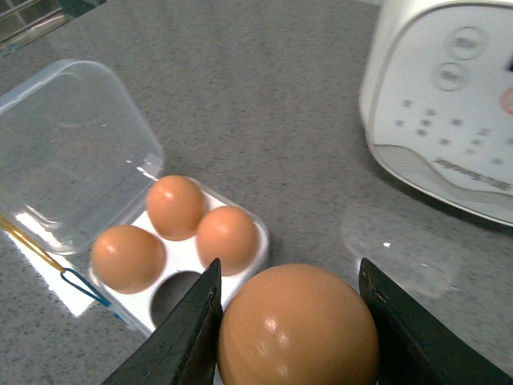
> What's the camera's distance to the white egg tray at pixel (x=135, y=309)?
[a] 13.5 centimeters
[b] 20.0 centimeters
b
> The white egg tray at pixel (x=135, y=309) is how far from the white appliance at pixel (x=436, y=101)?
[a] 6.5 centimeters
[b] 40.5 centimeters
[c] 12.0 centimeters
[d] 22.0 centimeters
d
